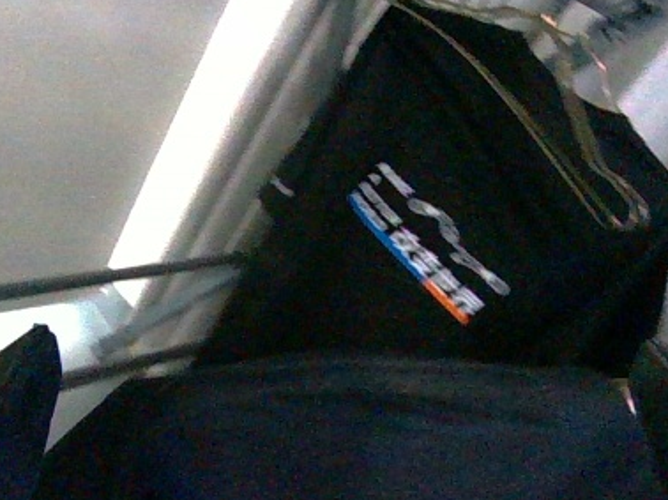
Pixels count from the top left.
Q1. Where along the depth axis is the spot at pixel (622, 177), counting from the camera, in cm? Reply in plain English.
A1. Relative to the camera, the spot at pixel (622, 177) sits at a depth of 68.1 centimetres.

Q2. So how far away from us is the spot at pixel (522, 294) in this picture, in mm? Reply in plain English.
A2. The spot at pixel (522, 294) appears at a camera distance of 827 millimetres.

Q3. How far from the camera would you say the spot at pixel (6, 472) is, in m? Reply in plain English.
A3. The spot at pixel (6, 472) sits 0.084 metres from the camera.

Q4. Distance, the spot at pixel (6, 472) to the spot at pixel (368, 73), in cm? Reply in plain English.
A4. The straight-line distance between the spot at pixel (6, 472) and the spot at pixel (368, 73) is 78.7 centimetres.

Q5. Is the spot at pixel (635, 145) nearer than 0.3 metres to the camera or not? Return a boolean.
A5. false

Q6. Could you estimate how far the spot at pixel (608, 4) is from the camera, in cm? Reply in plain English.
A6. The distance from the camera to the spot at pixel (608, 4) is 76.5 centimetres.

